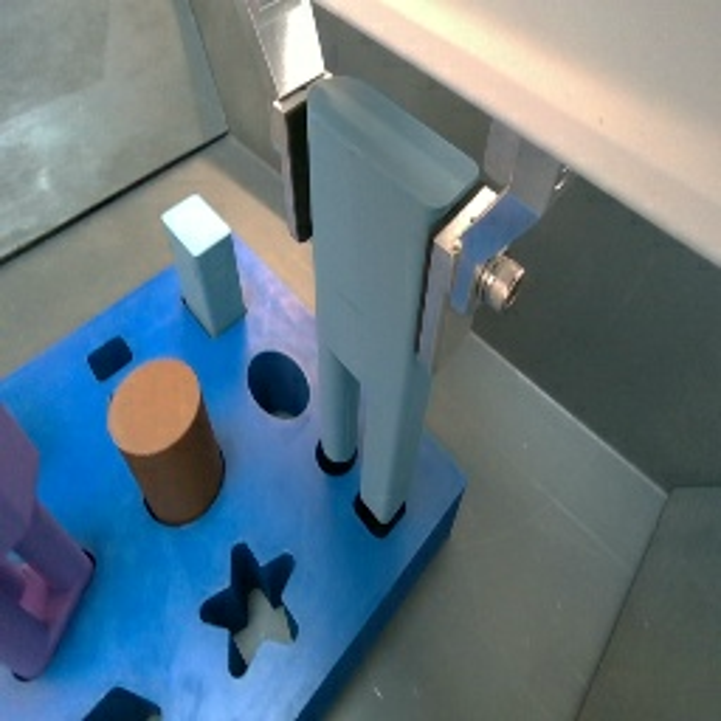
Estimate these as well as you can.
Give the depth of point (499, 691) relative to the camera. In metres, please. 0.231 m
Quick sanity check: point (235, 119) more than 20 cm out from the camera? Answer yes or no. yes
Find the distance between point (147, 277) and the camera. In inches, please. 15.2 in
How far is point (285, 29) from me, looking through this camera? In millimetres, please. 124 mm
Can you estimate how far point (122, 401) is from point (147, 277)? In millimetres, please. 214 mm
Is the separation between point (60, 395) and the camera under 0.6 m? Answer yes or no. yes
